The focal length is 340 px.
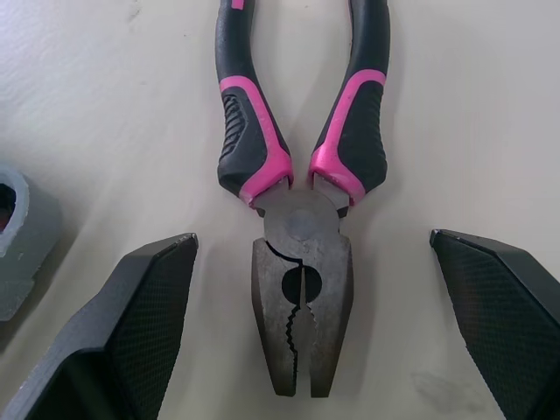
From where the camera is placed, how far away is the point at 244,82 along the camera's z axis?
0.117 metres

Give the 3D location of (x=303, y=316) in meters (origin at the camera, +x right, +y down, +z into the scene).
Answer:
(0.006, 0.030, 0.101)

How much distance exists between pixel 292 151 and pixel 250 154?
20mm

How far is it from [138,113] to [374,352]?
4.70 inches

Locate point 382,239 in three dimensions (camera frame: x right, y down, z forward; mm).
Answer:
(32, 9, 109)

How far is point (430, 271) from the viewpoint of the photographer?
10.4 centimetres

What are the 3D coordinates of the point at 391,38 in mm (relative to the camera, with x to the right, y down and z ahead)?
(44, -70, 137)

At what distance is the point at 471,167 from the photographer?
11.5cm

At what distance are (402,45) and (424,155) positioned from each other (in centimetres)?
5.0

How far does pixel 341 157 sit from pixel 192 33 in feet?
0.306

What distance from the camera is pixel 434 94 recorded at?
12.7cm

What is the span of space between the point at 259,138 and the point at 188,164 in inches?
1.21

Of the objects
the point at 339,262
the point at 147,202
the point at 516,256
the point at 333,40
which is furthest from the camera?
the point at 333,40

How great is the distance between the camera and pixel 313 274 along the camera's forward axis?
0.310ft

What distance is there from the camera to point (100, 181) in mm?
121

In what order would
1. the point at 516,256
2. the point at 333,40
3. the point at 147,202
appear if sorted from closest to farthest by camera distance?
the point at 516,256, the point at 147,202, the point at 333,40

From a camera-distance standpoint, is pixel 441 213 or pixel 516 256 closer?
pixel 516 256

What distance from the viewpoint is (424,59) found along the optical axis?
0.434 ft

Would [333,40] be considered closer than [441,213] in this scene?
No

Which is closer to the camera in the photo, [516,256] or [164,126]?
[516,256]

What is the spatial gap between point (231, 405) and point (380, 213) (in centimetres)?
7.3

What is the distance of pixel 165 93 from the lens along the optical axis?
13.6cm

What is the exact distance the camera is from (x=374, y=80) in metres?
0.116
